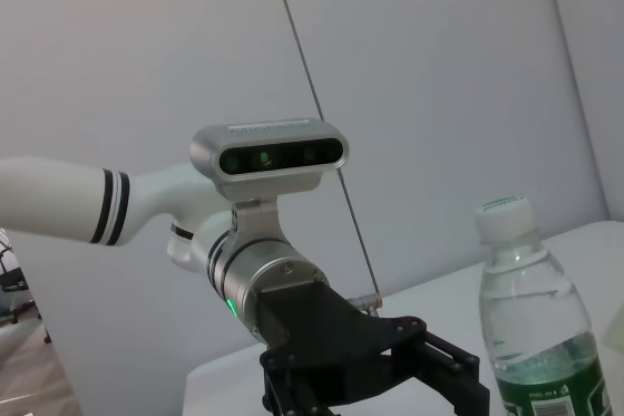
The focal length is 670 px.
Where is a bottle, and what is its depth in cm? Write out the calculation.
Pixel: (538, 368)
Endpoints: (490, 362), (593, 335)
Span in pixels = sqrt((593 - 490)**2 + (362 - 335)**2) = 106 px
Physical span ~ 5.8 cm
Depth = focal length * physical span / span in pixels = 670 * 5.8 / 106 = 36.7 cm
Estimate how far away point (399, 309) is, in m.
0.82
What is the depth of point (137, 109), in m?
0.80
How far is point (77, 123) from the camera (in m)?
0.79
